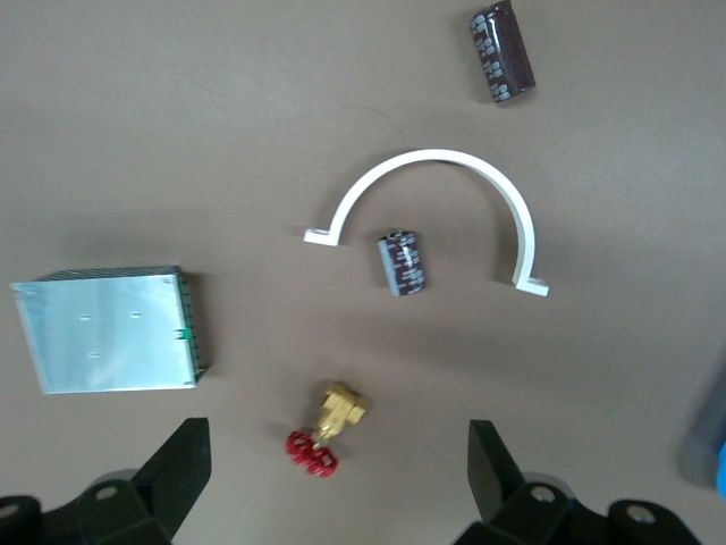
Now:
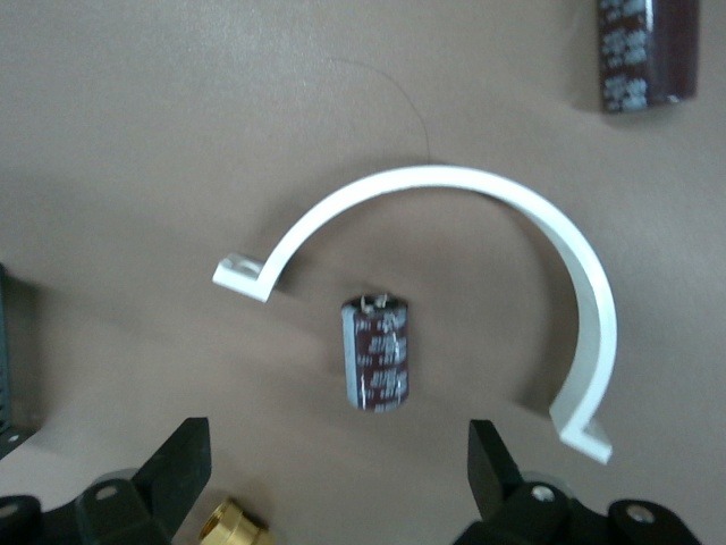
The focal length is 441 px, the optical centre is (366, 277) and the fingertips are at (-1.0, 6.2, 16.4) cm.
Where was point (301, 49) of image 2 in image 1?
[325, 107]
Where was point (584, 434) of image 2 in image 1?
[529, 281]
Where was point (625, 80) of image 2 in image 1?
[498, 85]
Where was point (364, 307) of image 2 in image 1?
[390, 238]
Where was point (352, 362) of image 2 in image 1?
[389, 270]
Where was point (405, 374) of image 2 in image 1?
[421, 271]
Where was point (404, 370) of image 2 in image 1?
[420, 268]
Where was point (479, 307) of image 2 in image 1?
[456, 227]
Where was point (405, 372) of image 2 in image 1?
[421, 270]
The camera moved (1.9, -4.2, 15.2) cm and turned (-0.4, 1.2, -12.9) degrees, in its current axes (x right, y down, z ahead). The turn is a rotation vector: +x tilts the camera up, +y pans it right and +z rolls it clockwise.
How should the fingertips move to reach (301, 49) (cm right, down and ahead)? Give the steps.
Same point in image 1: (325, 107)
Lens distortion: small
Without the rotation = (325, 107) rotated by (0.4, -1.2, 12.9) degrees = (355, 97)
Shift in x = 355 - 301 = 54 px
Pixels from centre = 355 - 366 = -11 px
Depth = (focal length × move right - pixels from centre × move ahead) / shift = (441 × 1.9 - (-11) × 15.2) / 54 = (837.9 - (-167.2)) / 54 = 1005.1 / 54 = 18.6 cm
Right of the camera = (x - centre x) × depth / focal length = (301 - 366) × 18.6 / 441 = -2.7 cm
Down from the camera = (y - centre y) × depth / focal length = (49 - 277) × 18.6 / 441 = -9.6 cm
Offset = (right, down, depth) - fingertips = (-2.7, -9.6, 18.6) - (-1.0, 6.2, 16.4) = (-1.7, -15.8, 2.2) cm
Between the fingers? no
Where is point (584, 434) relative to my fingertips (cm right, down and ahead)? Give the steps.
Same point in image 1: (529, 281)
Lens distortion: small
Without the rotation = (529, 281) rotated by (0.4, -1.2, 12.9) degrees = (514, 313)
Shift in y = 313 - 434 = -121 px
Pixels from centre = 313 - 277 = 36 px
Depth = (focal length × move down - pixels from centre × move ahead) / shift = (441 × (-4.2) - 36 × 15.2) / (-121) = (-1852.2 - 547.2) / (-121) = -2399.4 / (-121) = 19.8 cm
Right of the camera = (x - centre x) × depth / focal length = (584 - 366) × 19.8 / 441 = 9.8 cm
Down from the camera = (y - centre y) × depth / focal length = (434 - 277) × 19.8 / 441 = 7.0 cm
Offset = (right, down, depth) - fingertips = (9.8, 7.0, 19.8) - (-1.0, 6.2, 16.4) = (10.8, 0.8, 3.4) cm
Between the fingers? no
